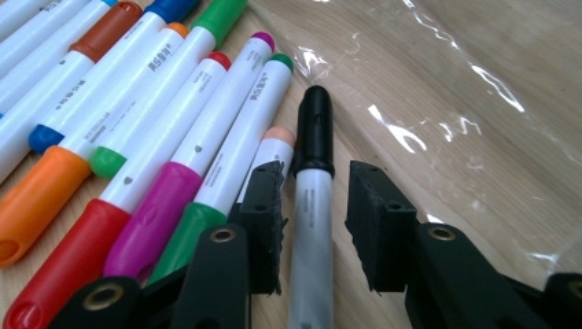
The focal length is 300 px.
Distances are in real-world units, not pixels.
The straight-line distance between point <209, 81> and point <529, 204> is 16 centimetres.
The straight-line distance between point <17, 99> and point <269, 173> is 13 centimetres.
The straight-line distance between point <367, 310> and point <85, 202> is 12 centimetres.
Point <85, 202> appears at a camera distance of 12 centimetres.
